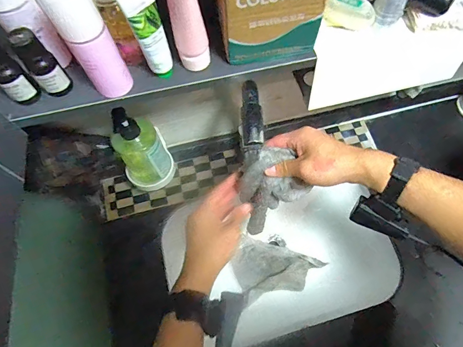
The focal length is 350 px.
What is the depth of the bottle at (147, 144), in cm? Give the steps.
Edge pixels: (120, 106), (159, 189)
Real span: about 15.3 cm
Apparent span = sqrt((159 - 120)^2 + (189 - 106)^2) = 92 px
Distance = focal length * real span / apparent span = 350 * 15.3 / 92 = 58.2 cm
